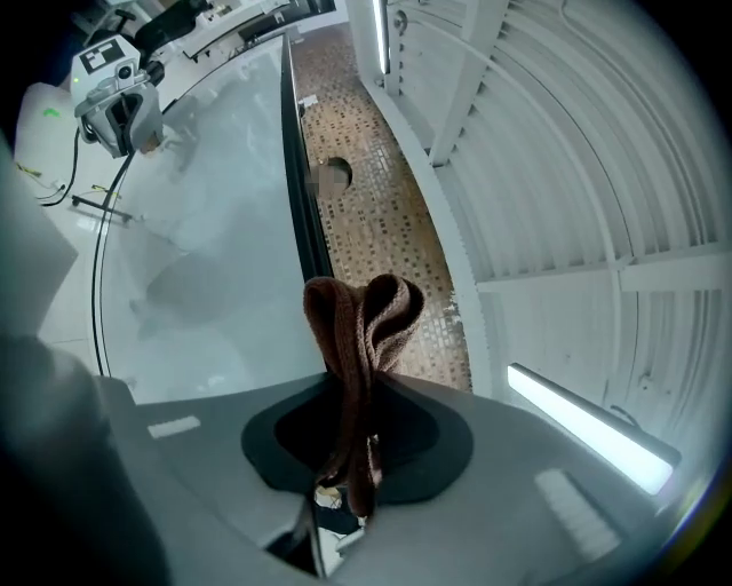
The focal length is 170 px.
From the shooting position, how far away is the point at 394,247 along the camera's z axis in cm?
162.0

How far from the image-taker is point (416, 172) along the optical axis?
5.198ft

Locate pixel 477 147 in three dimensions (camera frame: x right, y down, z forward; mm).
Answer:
(1000, -1205, 1041)

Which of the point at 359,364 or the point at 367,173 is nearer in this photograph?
the point at 359,364

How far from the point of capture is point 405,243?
160.8cm

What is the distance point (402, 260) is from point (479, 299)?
890mm

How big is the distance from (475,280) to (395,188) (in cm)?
125.2

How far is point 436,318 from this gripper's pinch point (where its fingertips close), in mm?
1663

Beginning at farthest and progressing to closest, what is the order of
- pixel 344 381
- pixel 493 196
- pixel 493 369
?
pixel 493 369, pixel 493 196, pixel 344 381

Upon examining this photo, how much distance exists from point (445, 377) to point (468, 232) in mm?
1502

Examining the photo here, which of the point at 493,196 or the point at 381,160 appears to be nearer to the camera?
the point at 493,196

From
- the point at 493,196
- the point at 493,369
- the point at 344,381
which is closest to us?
the point at 344,381

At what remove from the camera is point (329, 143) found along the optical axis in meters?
1.73

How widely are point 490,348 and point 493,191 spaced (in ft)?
4.95

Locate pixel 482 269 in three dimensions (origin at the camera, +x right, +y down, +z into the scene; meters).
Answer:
(1.256, -0.208, 1.545)

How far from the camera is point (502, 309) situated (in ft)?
4.60

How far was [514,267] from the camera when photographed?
114.0cm

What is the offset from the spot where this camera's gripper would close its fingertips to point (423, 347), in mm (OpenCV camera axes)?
(639, 507, 1478)

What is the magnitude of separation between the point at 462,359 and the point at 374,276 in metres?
1.24

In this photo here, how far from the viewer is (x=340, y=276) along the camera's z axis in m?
1.67

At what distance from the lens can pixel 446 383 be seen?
1.56 metres

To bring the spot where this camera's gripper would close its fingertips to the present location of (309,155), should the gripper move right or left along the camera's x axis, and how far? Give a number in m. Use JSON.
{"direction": "left", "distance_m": 0.593}

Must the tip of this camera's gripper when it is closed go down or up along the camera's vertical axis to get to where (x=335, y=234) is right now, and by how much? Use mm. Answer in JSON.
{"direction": "up", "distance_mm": 613}

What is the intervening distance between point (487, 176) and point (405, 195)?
0.79 metres

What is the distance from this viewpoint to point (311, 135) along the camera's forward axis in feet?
5.80

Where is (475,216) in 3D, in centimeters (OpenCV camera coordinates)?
(114.8, -72.1, 144.9)

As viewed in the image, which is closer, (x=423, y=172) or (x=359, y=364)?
(x=359, y=364)
